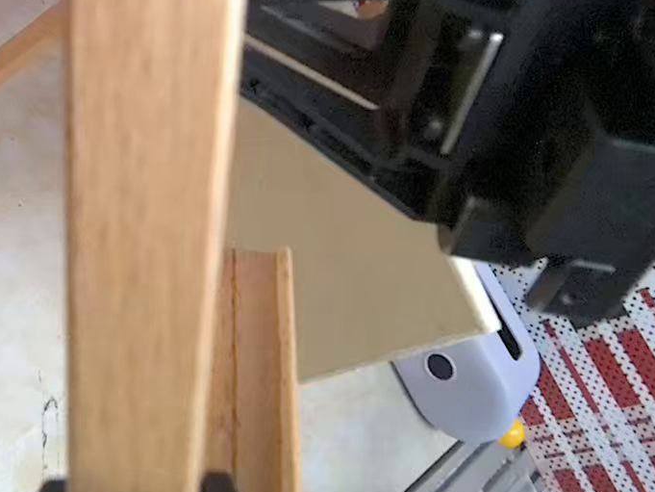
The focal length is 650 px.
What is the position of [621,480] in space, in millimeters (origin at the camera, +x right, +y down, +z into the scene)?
(285, 220, 845)

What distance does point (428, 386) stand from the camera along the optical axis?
754mm

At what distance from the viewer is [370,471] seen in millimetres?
689

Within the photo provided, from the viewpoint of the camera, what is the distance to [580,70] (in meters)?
0.125

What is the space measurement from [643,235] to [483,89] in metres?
0.035

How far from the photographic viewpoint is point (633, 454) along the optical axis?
0.831 meters

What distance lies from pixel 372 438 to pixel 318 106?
23.54 inches

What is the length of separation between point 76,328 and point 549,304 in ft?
0.364

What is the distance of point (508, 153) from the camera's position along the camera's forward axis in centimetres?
14.1

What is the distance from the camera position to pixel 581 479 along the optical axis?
869mm

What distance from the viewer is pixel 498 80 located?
127 millimetres

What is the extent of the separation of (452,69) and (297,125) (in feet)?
0.109

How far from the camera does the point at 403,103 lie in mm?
143

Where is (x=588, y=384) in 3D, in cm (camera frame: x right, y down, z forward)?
(25.8, 13.0, 83.8)

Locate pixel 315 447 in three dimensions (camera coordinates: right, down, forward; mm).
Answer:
(-19, 169, 648)

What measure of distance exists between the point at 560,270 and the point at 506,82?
0.037 m

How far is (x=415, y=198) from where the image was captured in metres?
0.150

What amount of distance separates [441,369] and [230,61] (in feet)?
2.321
